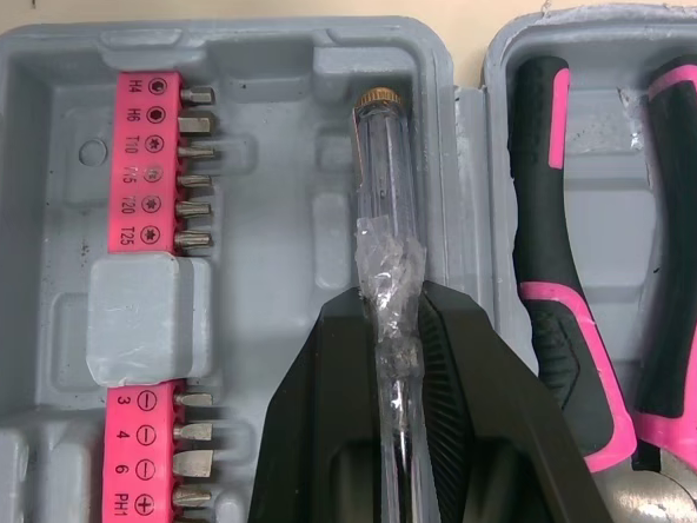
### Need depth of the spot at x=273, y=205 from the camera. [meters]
~0.119 meters.

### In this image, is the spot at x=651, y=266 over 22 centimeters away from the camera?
No.

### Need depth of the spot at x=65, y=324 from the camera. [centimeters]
~12.0 centimeters.

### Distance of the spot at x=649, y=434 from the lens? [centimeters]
~10.7 centimeters.

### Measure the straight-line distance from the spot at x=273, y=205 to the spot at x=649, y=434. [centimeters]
~10.5 centimeters.

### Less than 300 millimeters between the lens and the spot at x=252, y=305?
Yes.

